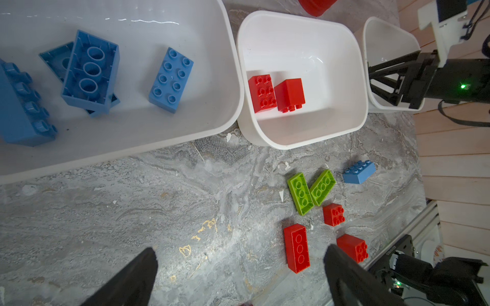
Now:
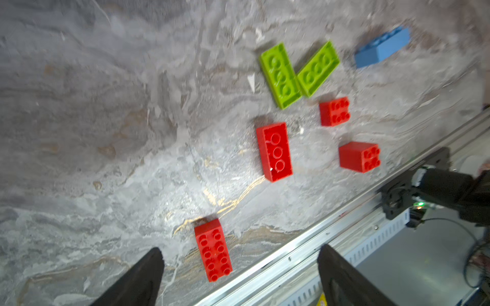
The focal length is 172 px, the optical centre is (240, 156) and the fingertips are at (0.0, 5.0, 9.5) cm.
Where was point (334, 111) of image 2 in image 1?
[334, 215]
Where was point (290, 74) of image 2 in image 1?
[306, 191]
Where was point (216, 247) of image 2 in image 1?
out of view
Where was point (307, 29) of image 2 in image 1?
[314, 160]
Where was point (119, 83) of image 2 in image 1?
[202, 200]
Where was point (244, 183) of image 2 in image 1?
[273, 272]
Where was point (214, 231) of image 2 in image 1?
out of view
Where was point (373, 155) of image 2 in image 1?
[363, 249]
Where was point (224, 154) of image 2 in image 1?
[261, 248]
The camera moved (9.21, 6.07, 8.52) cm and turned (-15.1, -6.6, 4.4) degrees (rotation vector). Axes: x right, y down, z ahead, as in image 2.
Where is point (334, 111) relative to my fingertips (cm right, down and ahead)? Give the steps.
Same point in image 1: (334, 215)
Lens distortion: small, but non-square pixels can throw off triangulation
Estimated depth ≈ 22.9 cm
Right of the camera ≈ 12.6 cm
Down from the camera ≈ -5.7 cm
Offset = (right, down, depth) - fingertips = (12.6, -5.7, 22.9) - (0.0, 5.0, 9.5) = (12.6, -10.7, 13.4) cm
Would closing now pinch that exact spot? no
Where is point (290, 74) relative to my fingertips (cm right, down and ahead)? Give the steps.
Same point in image 1: (306, 191)
Lens distortion: small, but non-square pixels can throw off triangulation
Estimated depth ≈ 20.8 cm
Right of the camera ≈ 6.0 cm
Down from the camera ≈ -9.3 cm
Offset = (right, down, depth) - fingertips = (6.0, -9.3, 20.8) - (0.0, 5.0, 9.5) = (6.0, -14.3, 11.3) cm
Would closing now pinch that exact spot? no
